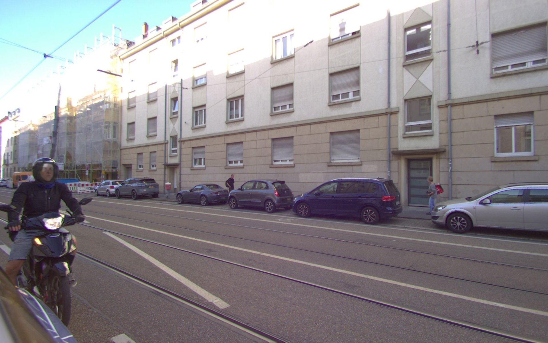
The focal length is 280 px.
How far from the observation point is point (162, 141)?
85.9ft

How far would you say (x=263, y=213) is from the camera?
13.7m

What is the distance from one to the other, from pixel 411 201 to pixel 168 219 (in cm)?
1087

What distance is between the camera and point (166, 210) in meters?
14.0

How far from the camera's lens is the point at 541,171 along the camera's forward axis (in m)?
10.4

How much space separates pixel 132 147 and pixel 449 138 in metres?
27.8

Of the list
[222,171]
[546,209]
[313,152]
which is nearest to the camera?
[546,209]

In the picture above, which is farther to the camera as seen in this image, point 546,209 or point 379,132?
point 379,132

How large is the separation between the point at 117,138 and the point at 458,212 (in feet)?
107

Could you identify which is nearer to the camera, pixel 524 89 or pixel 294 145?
pixel 524 89

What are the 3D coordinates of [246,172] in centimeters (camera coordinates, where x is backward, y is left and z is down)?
(-1945, 159, 11)

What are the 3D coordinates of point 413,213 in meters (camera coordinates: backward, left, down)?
(-11.95, -6.03, 1.77)

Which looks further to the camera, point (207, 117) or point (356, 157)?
point (207, 117)

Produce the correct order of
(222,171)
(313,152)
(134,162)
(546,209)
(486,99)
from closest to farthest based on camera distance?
(546,209) → (486,99) → (313,152) → (222,171) → (134,162)

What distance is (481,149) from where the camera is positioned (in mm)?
11503

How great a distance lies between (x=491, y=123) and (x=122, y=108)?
3247cm

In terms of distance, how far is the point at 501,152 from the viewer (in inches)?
445

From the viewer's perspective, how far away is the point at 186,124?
943 inches

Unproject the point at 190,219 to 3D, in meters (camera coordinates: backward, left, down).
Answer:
(-10.75, 2.99, 1.80)

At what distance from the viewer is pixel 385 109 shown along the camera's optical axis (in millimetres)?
13761

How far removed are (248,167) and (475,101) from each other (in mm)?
12822

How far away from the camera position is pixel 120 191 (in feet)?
73.8

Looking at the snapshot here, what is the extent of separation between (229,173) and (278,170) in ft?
14.2
